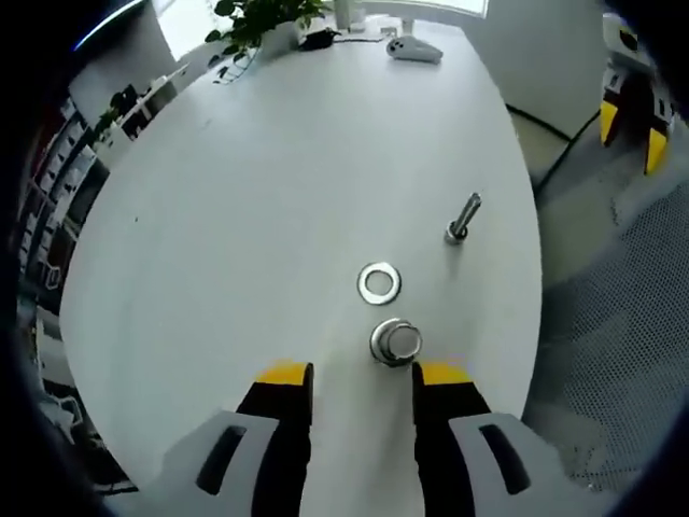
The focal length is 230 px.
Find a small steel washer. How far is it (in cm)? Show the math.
Position in the image: (383, 268)
Edge pixels: (357, 288), (401, 279)
Size in the image = sqrt((401 - 357)**2 + (288 - 279)**2) = 45 px
Real size ~ 3.8 cm
Distance from the camera = focal length * real size / size in the image = 230 * 3.8 / 45 = 19.4 cm
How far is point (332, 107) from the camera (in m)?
0.30
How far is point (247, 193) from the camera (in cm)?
24.5
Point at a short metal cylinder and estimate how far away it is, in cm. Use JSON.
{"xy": [395, 338], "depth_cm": 11.4}
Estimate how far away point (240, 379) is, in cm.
16.9
